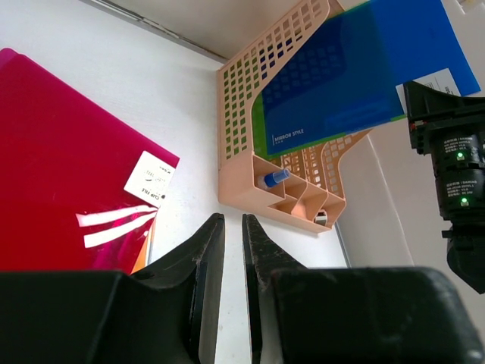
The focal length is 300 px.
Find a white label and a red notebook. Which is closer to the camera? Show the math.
White label: at (150, 177), depth ≈ 40.8 cm
Red notebook: at (85, 180), depth ≈ 35.0 cm
Compare the depths: 35.0 < 40.8
Closer: red notebook
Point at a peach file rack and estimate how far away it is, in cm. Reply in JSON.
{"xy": [312, 191], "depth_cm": 64.8}
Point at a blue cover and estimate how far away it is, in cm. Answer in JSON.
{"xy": [336, 89], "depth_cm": 49.3}
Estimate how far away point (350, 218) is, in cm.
86.5
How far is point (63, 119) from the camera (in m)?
0.360
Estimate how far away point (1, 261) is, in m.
0.278
